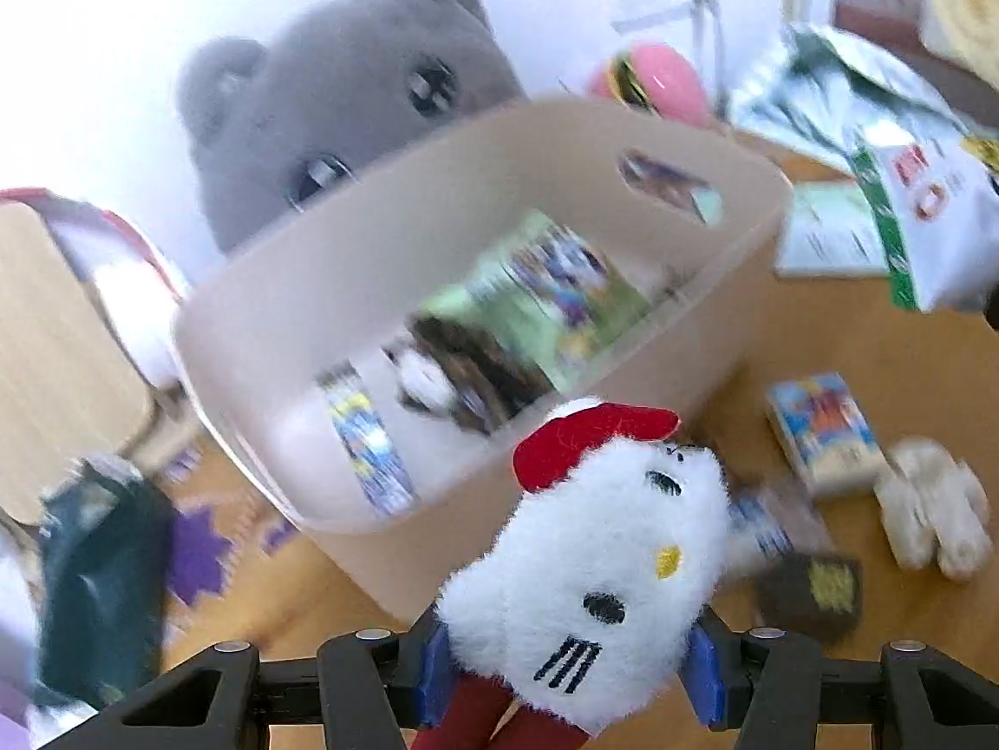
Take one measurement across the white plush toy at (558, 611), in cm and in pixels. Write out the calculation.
Actual span: about 4.7 cm
Opposite edges: (470, 563), (674, 674)
Span in the image = sqrt((674 - 470)^2 + (674 - 563)^2) = 232 px
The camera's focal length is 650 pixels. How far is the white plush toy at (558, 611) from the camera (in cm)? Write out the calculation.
Distance from the camera = focal length * actual span / span in the image = 650 * 4.7 / 232 = 13.2 cm
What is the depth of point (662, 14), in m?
0.592
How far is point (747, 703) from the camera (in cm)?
10.0
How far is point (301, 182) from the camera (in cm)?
35.3
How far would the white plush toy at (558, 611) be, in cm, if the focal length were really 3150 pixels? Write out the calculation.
Distance from the camera = focal length * actual span / span in the image = 3150 * 4.7 / 232 = 63.8 cm
